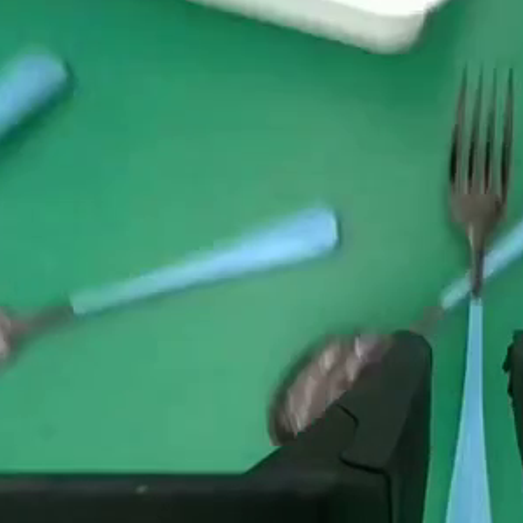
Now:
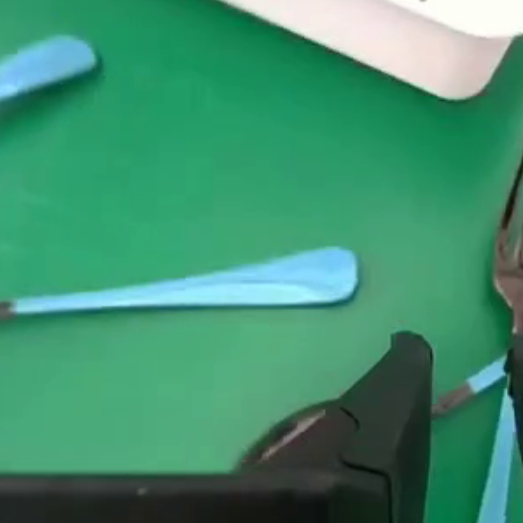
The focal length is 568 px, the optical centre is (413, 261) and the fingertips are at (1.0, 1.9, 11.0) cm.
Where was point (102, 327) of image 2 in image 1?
[147, 309]
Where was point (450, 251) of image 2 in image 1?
[411, 186]
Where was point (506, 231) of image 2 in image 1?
[454, 171]
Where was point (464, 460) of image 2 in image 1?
[444, 377]
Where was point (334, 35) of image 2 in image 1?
[278, 15]
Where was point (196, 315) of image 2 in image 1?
[216, 286]
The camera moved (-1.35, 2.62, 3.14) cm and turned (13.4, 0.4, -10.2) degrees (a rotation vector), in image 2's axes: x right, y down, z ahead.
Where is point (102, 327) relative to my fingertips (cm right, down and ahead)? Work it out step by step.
Same point in image 1: (147, 309)
Lens distortion: small
Corrected for the turn = (147, 309) rotated by (-13.4, -0.4, 10.2) degrees = (115, 396)
Disparity in y = 396 - 327 = 69 px
Pixels from centre = 396 - 261 = 135 px
Depth = (focal length · move down - pixels from centre · move ahead) / disparity = (568 · 2.62 - 135 · 3.14) / 69 = (1488.16 - 423.9) / 69 = 1064.26 / 69 = 15.4 cm
Right of the camera = (x - centre x) · depth / focal length = (102 - 413) · 15.4 / 568 = -8.4 cm
Down from the camera = (y - centre y) · depth / focal length = (327 - 261) · 15.4 / 568 = 1.8 cm
From the fingertips = (right, down, depth) - fingertips = (-8.4, 1.8, 15.4) - (1.0, 1.9, 11.0) = (-9.4, -0.1, 4.4) cm
Would closing now pinch that exact spot? no
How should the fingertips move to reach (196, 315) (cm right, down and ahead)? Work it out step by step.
Same point in image 1: (216, 286)
Lens distortion: small
Corrected for the turn = (216, 286) rotated by (-13.4, -0.4, 10.2) degrees = (192, 385)
Disparity in y = 385 - 315 = 70 px
Pixels from centre = 385 - 261 = 124 px
Depth = (focal length · move down - pixels from centre · move ahead) / disparity = (568 · 2.62 - 124 · 3.14) / 70 = (1488.16 - 389.36) / 70 = 1098.8 / 70 = 15.7 cm
Right of the camera = (x - centre x) · depth / focal length = (196 - 413) · 15.7 / 568 = -6.0 cm
Down from the camera = (y - centre y) · depth / focal length = (315 - 261) · 15.7 / 568 = 1.5 cm
From the fingertips = (right, down, depth) - fingertips = (-6.0, 1.5, 15.7) - (1.0, 1.9, 11.0) = (-7.0, -0.4, 4.7) cm
Would closing now pinch that exact spot? no
